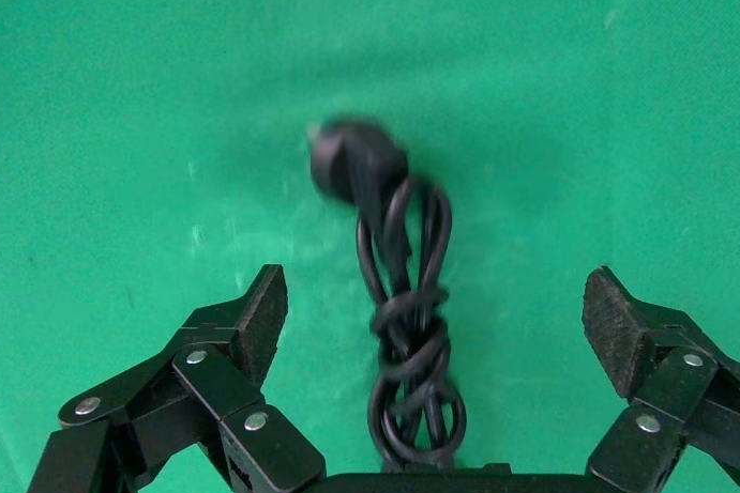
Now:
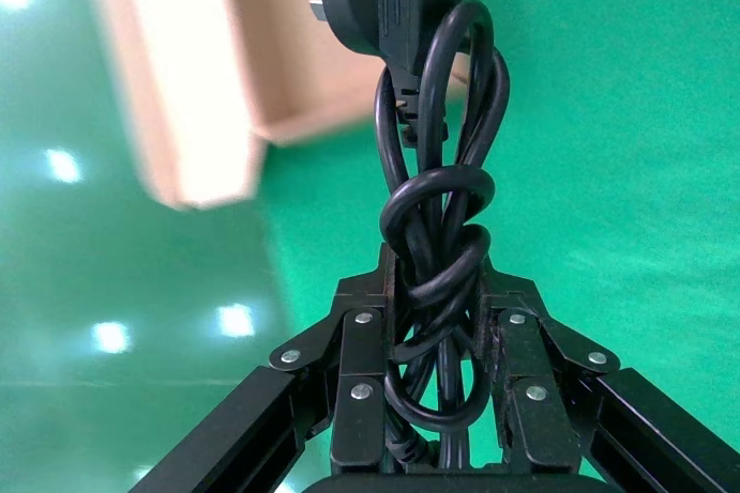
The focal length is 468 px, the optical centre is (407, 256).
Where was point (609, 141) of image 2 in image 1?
[234, 50]
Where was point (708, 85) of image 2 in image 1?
out of view
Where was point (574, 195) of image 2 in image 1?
[191, 140]
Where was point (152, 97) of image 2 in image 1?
out of view
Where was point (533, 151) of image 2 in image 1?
[116, 59]
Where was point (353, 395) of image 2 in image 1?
on the gripper
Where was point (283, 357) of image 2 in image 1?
on the gripper
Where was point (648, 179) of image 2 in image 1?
[298, 117]
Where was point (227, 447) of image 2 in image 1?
on the gripper
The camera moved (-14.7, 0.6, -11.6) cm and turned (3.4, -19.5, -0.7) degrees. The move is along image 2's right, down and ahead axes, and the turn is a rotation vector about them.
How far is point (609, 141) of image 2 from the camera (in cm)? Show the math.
In image 1: (234, 50)
Lens distortion: small
With the camera's turn undone = (234, 50) rotated by (-3.4, 19.5, 0.7) degrees = (405, 93)
Disparity in x = 405 - 609 = -204 px
Pixels from centre = 405 - 407 = -2 px
Depth = (focal length * move right - pixels from centre * move ahead) / disparity = (468 * (-14.7) - (-2) * (-11.6)) / (-204) = (-6879.6 - 23.2) / (-204) = -6902.8 / (-204) = 33.8 cm
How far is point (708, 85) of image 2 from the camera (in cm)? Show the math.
In image 1: out of view, so can't triangulate
Depth by eye ~ 30.6 cm
